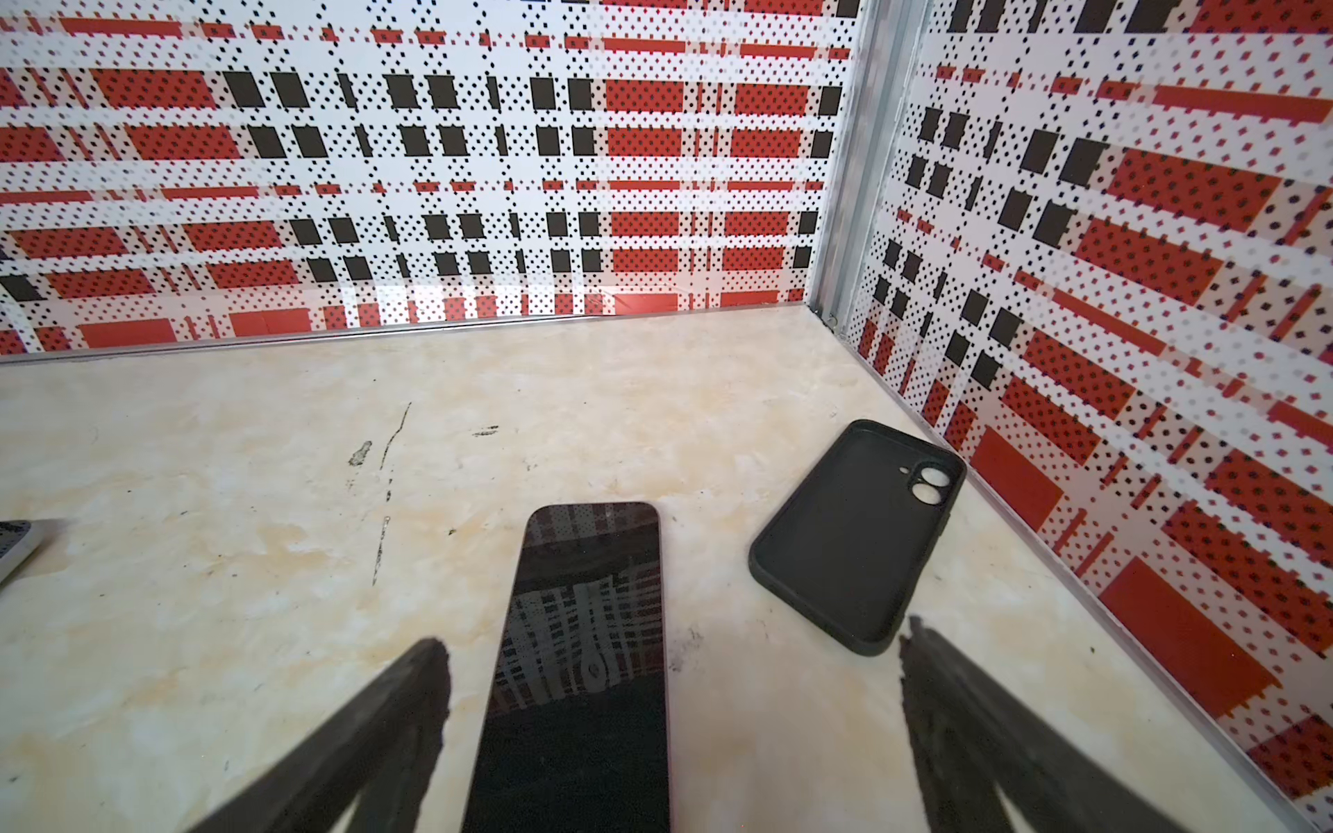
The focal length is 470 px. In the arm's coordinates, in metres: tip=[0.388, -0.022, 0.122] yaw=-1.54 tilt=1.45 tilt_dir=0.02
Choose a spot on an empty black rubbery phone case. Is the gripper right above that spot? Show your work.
Empty black rubbery phone case: at (858, 538)
Spot straight below the gripper: below the image
Gap right in the image ~ 0.103 m
Gap up in the image ~ 0.119 m
Image right, in the arm's axes = (cos(yaw), sin(yaw)) = (cos(-1.54), sin(-1.54)) = (0.031, -1.000)
Image up, in the arm's axes = (-sin(yaw), cos(yaw)) = (1.000, 0.031)
Move = gap right * image right + gap up * image up = 0.103 * (0.031, -1.000) + 0.119 * (1.000, 0.031) = (0.122, -0.099) m
New position = tip + move = (0.388, -0.022) + (0.122, -0.099) = (0.510, -0.121) m
Length of the move = sqrt(0.122**2 + (-0.099)**2) = 0.157 m
Lined up (within 0.02 m)? 0.157 >= 0.02, so no
